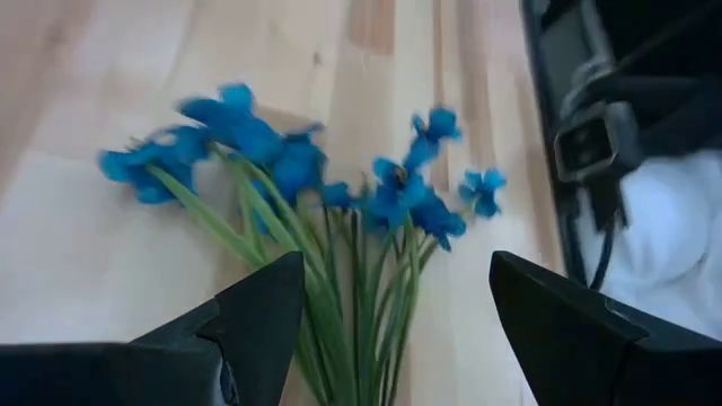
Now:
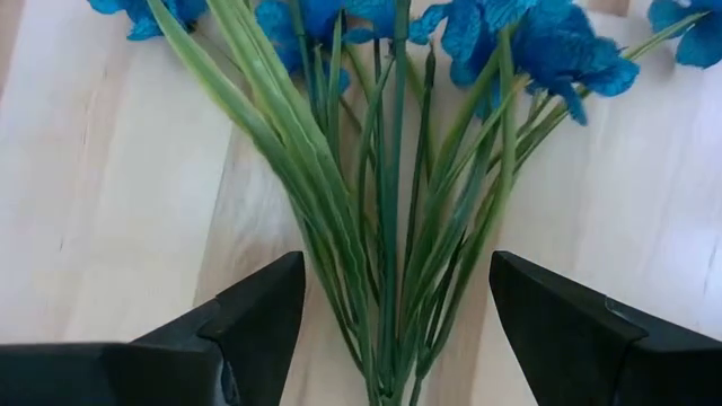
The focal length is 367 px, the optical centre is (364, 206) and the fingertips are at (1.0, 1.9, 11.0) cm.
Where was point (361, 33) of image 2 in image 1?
[313, 203]
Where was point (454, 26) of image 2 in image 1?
[371, 202]
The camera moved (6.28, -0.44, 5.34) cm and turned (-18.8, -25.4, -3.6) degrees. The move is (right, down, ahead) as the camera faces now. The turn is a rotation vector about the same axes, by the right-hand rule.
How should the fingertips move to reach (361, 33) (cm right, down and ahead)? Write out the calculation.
Same point in image 1: (313, 203)
Lens distortion: small
With the camera's turn undone = (313, 203) rotated by (18.8, 25.4, 3.6) degrees = (488, 75)
Disparity in x = 488 - 361 = 127 px
Pixels from centre = 488 - 364 = 124 px
Depth = (focal length · move right - pixels from centre · move ahead) / disparity = (367 · 6.28 - 124 · 5.34) / 127 = (2304.76 - 662.16) / 127 = 1642.6 / 127 = 12.9 cm
Right of the camera = (x - centre x) · depth / focal length = (361 - 364) · 12.9 / 367 = -0.1 cm
Down from the camera = (y - centre y) · depth / focal length = (33 - 206) · 12.9 / 367 = -6.1 cm
Offset = (right, down, depth) - fingertips = (-0.1, -6.1, 12.9) - (1.0, 1.9, 11.0) = (-1.1, -8.0, 1.9) cm
If I closed now, would that point be between the fingertips? no
